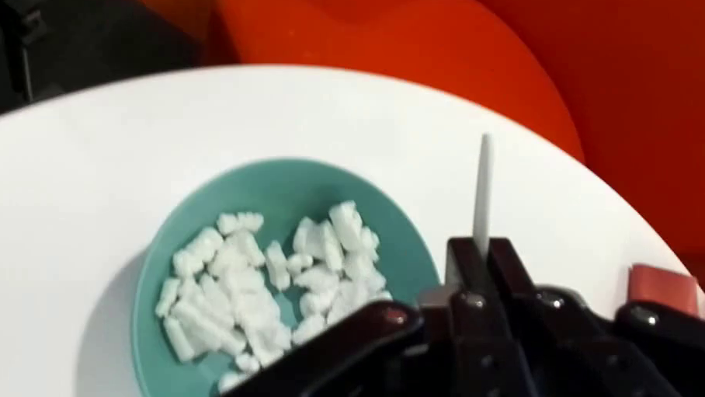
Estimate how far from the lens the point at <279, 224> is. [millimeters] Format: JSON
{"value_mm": 360}
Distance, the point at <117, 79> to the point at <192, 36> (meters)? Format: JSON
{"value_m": 0.200}
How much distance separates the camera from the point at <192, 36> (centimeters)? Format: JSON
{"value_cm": 128.3}
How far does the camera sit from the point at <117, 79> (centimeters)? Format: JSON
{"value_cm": 117.3}
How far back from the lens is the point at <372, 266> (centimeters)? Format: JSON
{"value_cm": 37.7}
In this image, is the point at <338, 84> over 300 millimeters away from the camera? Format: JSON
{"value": true}
